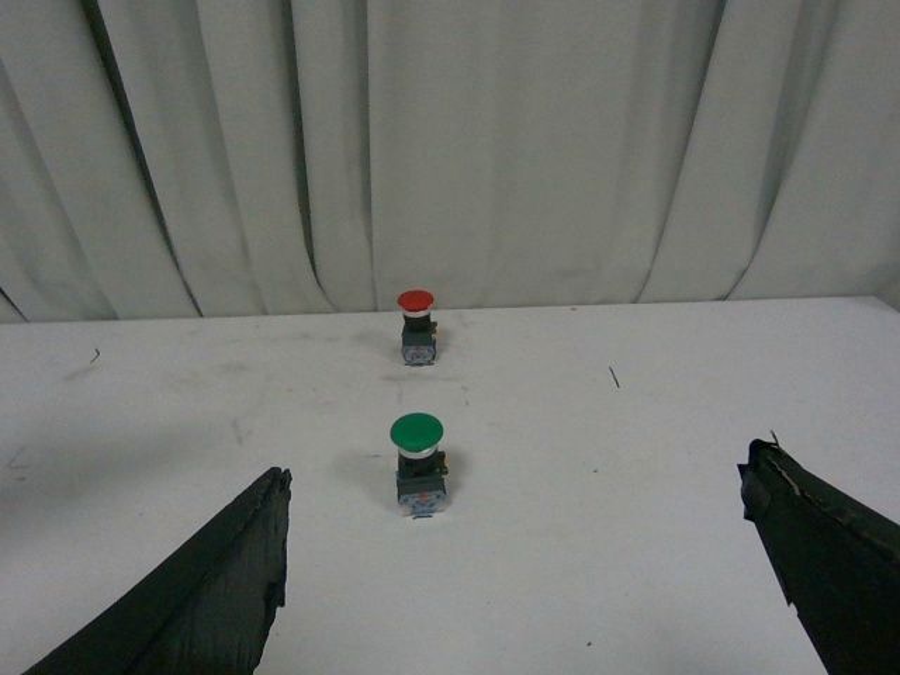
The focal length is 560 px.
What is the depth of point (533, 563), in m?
0.39
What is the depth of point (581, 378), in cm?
58.0
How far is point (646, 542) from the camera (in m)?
0.41
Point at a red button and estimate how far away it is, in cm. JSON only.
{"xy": [414, 301], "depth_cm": 57.9}
